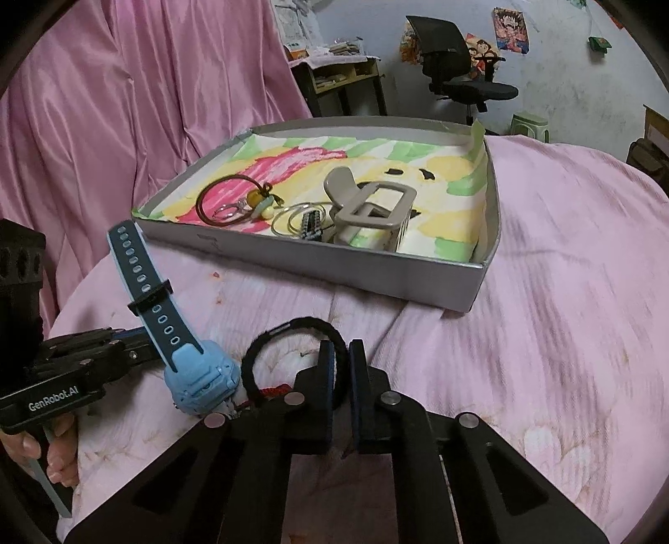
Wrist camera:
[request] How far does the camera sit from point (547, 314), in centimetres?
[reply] 10.6
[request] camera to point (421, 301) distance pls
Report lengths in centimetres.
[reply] 13.1
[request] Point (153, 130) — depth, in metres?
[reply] 0.560
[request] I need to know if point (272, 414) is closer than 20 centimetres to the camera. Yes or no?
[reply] yes
